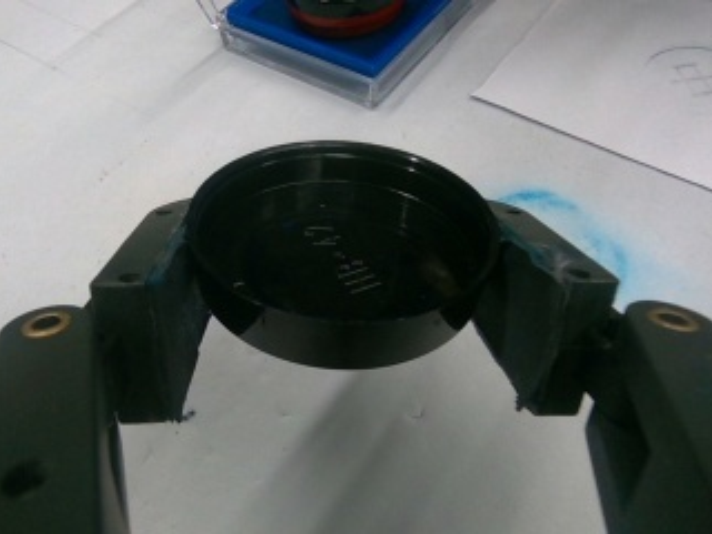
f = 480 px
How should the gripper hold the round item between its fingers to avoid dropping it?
Grip opposite sides firmly and evenly
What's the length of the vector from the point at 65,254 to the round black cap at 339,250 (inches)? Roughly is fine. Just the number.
5
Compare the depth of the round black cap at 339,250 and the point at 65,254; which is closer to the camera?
round black cap at 339,250
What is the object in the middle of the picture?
It is a shallow, round black cap or dish.
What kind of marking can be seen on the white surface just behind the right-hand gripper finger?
A blue, powdery-looking curved smudge
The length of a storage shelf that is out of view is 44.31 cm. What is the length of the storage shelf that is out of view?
44.31 cm
